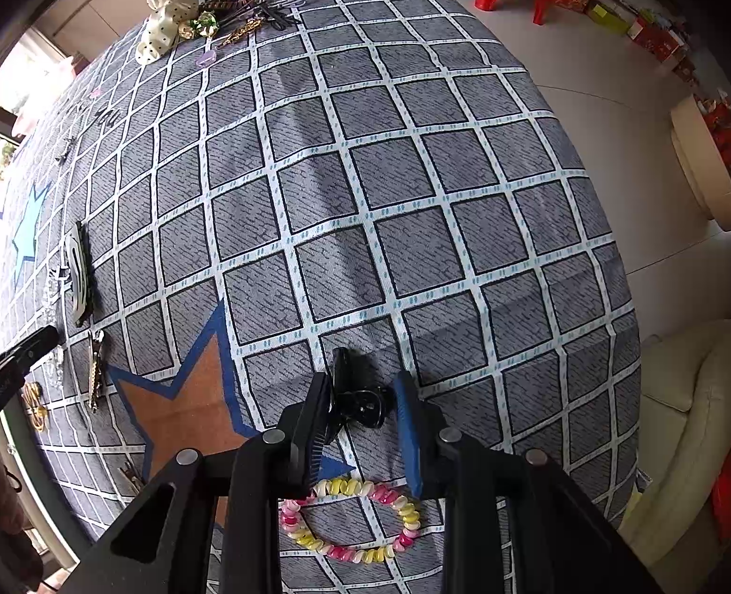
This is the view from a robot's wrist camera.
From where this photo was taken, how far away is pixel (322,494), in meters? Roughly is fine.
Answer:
0.11 m
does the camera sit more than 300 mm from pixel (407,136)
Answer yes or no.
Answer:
no
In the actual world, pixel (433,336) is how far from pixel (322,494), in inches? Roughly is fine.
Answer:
4 in
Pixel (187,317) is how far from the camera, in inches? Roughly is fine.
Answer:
5 in
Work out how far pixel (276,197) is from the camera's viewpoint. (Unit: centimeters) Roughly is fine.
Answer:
13 cm
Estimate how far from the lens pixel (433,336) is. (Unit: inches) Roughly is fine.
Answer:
5 in
